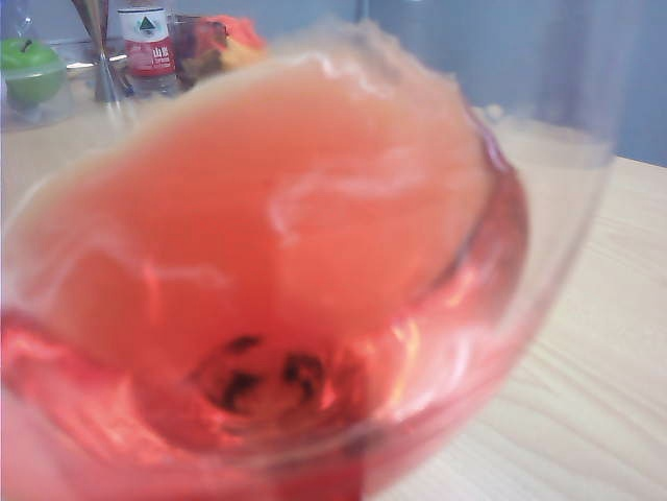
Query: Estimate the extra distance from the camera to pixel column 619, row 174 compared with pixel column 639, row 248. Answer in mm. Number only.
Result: 137
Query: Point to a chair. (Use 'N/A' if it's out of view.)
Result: N/A
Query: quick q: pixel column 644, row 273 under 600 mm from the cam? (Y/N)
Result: Y
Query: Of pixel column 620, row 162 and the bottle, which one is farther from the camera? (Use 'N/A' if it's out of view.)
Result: bottle
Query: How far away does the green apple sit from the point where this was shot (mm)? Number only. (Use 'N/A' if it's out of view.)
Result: 612
